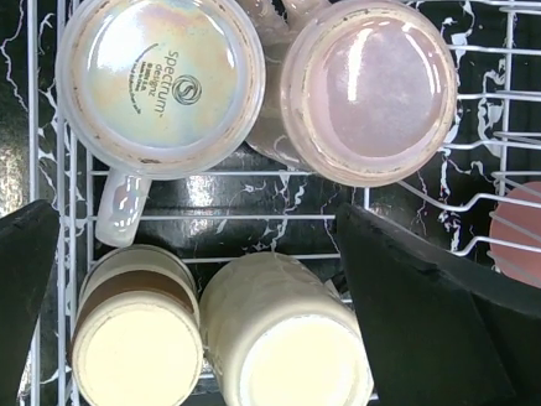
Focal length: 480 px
To place the plain cream cup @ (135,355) at the dish rack @ (540,34), which direction across the image would it travel, left or right?
[1] left
[2] right
Answer: 2
quick depth q: does the plain cream cup need to go farther from the cam or closer to the cam to get to the dish rack @ (540,34)?
[1] farther
[2] closer
Answer: 1
On the screen, to get to the plain cream cup, which vertical direction does the dish rack @ (540,34) need to take?
[1] down
[2] up
Answer: 1
